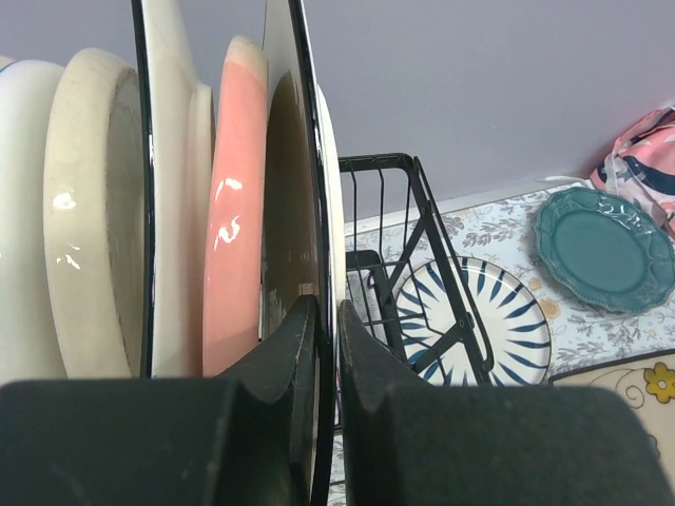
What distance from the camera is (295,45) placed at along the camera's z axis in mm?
123

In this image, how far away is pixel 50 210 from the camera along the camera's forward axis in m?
0.14

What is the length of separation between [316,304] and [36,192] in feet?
0.35

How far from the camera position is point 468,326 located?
0.28 metres

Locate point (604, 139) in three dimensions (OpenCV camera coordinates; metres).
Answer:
(0.433, -0.184, 0.643)

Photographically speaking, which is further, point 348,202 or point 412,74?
point 348,202

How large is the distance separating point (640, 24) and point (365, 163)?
37.6cm

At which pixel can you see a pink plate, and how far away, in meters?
[236, 211], 0.120 meters

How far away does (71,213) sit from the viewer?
13.7cm

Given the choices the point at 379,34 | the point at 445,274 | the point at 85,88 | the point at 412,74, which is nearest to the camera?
the point at 85,88

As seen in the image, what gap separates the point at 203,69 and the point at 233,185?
0.897 feet

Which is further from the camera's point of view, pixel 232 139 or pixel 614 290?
pixel 614 290

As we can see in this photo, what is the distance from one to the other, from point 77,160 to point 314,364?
106 mm

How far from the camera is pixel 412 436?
33mm

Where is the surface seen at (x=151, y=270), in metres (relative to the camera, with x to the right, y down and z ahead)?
(-0.052, 0.004, 0.121)

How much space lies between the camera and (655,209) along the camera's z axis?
0.61m

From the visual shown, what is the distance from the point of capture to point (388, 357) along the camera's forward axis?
91mm

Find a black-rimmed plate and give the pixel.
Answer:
(282,190)

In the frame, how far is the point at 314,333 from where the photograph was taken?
118 mm
